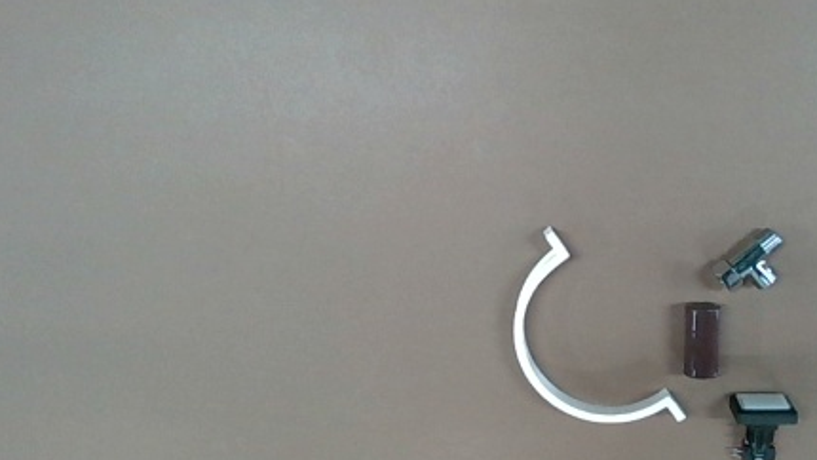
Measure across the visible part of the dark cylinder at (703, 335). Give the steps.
Real span ≈ 6.3 cm
Endpoints: (703, 303), (703, 377)
Span in the image = 377 - 303 = 74 px
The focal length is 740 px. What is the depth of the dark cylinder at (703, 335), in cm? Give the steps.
Depth = focal length × real span / span in the image = 740 × 6.3 / 74 = 63.0 cm
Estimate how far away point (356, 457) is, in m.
0.681
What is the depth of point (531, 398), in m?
0.659
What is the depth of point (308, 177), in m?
0.630
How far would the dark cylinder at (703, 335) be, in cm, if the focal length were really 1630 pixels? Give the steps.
Depth = focal length × real span / span in the image = 1630 × 6.3 / 74 = 138.8 cm
